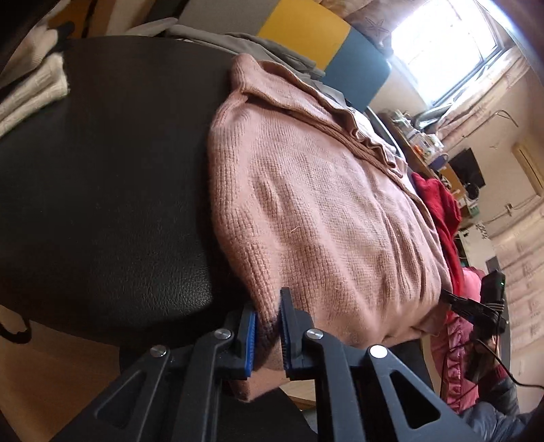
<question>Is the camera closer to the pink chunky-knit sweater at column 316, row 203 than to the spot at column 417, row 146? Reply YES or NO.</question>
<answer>YES.</answer>
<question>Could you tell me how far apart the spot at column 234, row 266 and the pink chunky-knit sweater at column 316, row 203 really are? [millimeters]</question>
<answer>Approx. 103 millimeters.</answer>
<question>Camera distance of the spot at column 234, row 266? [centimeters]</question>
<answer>Approx. 11.6 centimeters.</answer>
